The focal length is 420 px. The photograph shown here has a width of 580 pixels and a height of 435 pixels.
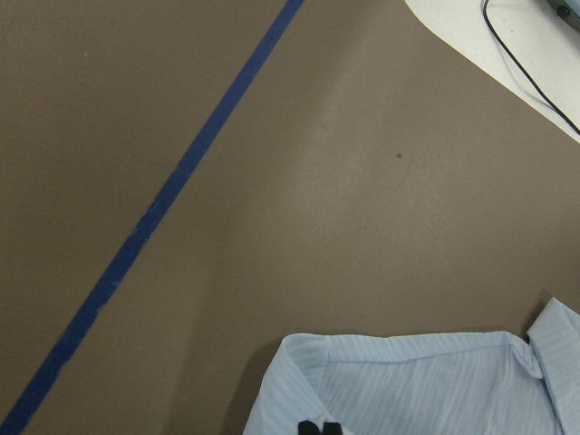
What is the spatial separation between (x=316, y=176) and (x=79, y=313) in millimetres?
160

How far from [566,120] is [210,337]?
1.705ft

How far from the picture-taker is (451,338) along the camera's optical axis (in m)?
0.283

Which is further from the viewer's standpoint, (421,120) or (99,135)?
(421,120)

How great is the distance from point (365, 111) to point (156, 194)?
157 millimetres

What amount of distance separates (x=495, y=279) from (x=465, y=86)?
15.4cm

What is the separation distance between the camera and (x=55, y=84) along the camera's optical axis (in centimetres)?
23.8

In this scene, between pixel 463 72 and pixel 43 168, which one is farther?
pixel 463 72

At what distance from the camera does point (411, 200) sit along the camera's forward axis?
298mm

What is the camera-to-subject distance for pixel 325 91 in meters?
0.295

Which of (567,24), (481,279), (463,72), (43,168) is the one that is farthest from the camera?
(567,24)

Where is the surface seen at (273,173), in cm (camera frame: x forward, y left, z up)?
(26.9, 1.1, 3.0)

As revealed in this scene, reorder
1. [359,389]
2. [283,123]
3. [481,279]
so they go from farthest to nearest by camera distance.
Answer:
[481,279], [283,123], [359,389]

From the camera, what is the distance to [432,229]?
0.299 meters

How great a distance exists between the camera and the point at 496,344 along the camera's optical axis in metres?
0.293

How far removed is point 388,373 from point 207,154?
17.6 cm

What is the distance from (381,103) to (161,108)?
0.155 meters

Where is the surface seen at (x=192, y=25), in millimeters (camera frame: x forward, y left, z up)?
(273, 63, 126)

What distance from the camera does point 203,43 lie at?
0.273 meters

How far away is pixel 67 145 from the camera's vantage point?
0.764ft

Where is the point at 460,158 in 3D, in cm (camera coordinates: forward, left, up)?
(32.1, -13.0, 4.7)

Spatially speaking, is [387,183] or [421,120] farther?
[421,120]

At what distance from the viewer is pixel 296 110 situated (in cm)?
28.4
